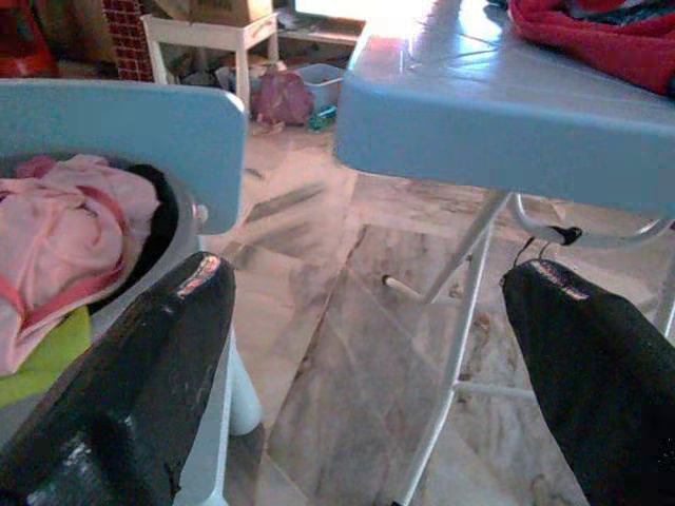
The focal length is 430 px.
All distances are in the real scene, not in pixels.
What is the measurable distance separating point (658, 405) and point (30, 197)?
1.259 ft

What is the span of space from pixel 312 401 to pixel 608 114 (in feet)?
2.612

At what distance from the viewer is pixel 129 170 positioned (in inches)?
16.86

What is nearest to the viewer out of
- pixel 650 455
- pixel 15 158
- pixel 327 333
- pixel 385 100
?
pixel 650 455

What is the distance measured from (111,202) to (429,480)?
71.3cm

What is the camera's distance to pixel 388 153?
201 mm

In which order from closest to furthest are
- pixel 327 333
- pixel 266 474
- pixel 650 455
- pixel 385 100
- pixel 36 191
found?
pixel 650 455
pixel 385 100
pixel 36 191
pixel 266 474
pixel 327 333

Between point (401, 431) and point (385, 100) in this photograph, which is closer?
point (385, 100)

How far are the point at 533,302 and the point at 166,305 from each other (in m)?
0.073

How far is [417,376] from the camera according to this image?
0.922 meters

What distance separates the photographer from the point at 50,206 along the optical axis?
0.315 metres

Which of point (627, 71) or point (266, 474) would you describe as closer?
point (627, 71)

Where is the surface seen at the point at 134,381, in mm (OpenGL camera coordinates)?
(-29, -19, -60)

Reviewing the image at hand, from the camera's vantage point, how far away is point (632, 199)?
20.2 cm

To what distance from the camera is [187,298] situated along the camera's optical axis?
3.01 inches

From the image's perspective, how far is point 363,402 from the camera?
0.874m

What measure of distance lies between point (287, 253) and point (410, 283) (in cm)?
35.0

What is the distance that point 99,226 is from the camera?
33.4 centimetres

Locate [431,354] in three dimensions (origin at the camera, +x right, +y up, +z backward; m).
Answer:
(0.209, -0.241, -0.964)

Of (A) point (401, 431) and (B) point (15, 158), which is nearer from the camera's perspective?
(B) point (15, 158)

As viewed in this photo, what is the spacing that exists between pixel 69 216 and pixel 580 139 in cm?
33.8

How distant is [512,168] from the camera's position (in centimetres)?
19.8

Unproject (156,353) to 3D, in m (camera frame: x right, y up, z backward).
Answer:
(-0.028, -0.016, -0.065)
